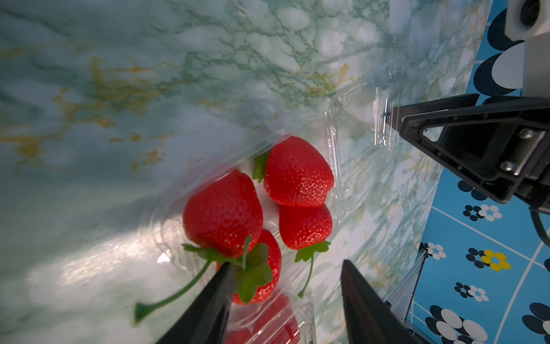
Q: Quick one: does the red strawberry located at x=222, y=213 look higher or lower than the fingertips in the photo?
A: The red strawberry located at x=222, y=213 is higher in the photo.
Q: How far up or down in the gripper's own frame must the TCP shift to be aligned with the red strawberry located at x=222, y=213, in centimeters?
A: Shift 2.4 cm up.
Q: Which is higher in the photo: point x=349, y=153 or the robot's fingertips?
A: Point x=349, y=153 is higher in the photo.
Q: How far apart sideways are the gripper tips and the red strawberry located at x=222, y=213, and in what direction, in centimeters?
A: 3.1 cm left or so.
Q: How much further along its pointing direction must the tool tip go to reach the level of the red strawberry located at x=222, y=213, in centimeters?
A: Still 1.2 cm.
